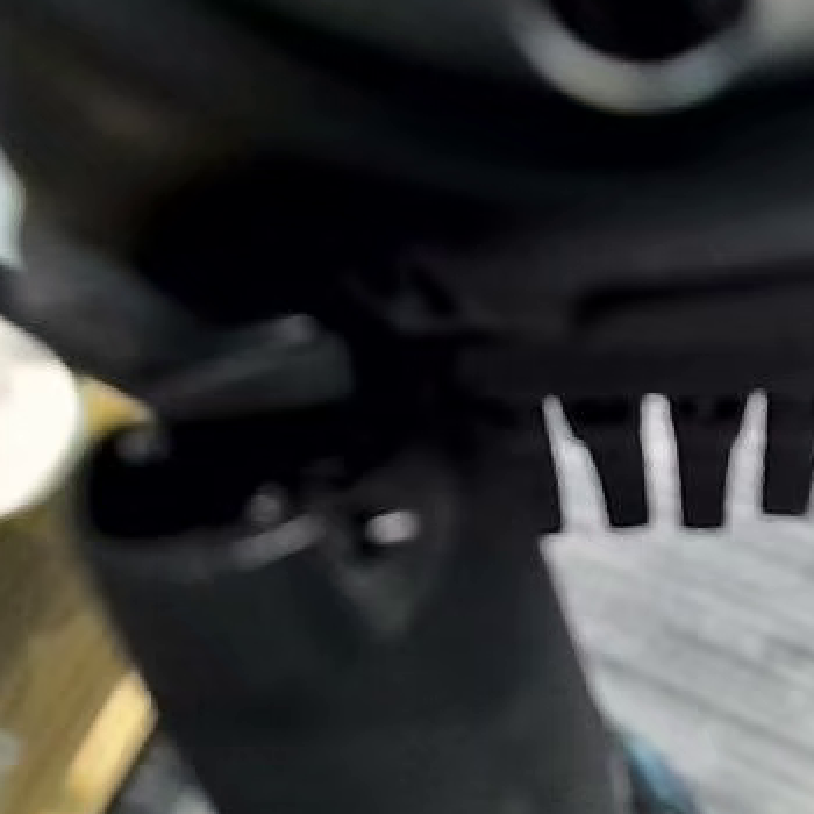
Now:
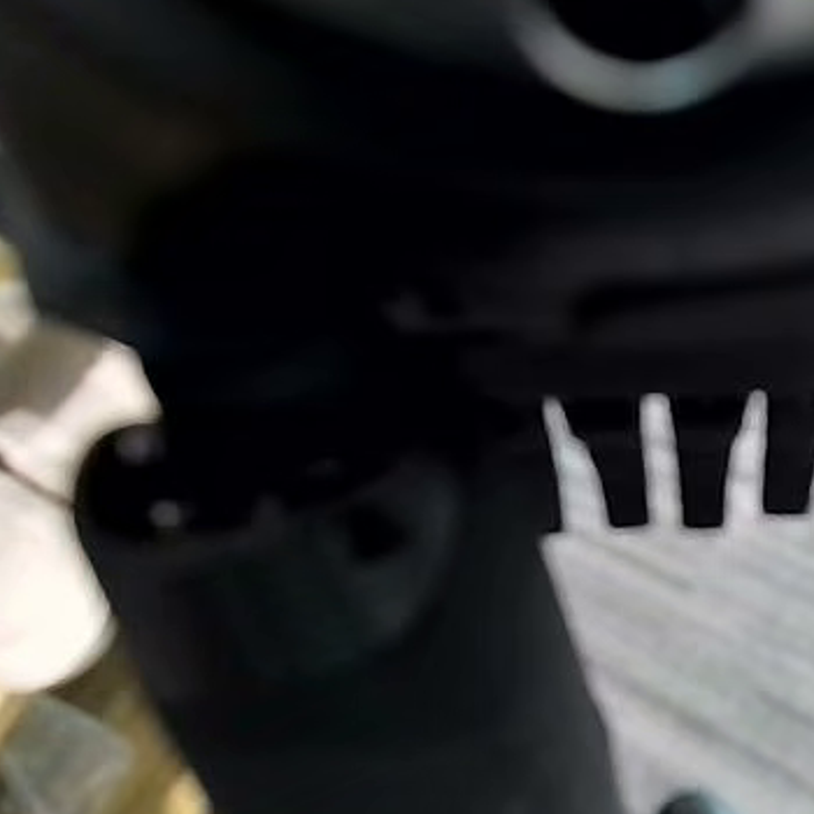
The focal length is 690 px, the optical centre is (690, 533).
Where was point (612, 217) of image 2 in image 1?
on the gripper
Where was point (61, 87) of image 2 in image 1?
on the gripper
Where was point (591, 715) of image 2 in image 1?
on the gripper
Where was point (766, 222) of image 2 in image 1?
on the gripper
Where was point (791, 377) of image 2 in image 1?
on the gripper
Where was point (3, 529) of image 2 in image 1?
out of view
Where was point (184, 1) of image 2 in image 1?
on the gripper
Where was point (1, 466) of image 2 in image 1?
out of view
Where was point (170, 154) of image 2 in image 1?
on the gripper
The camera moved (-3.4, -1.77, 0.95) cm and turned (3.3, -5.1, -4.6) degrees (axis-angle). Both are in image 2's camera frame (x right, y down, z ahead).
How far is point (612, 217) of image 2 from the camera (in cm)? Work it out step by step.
In image 1: it moves with the camera, so can't triangulate
Estimated depth ≈ 4.9 cm
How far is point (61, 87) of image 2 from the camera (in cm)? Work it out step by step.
In image 1: it moves with the camera, so can't triangulate
Estimated depth ≈ 4.1 cm
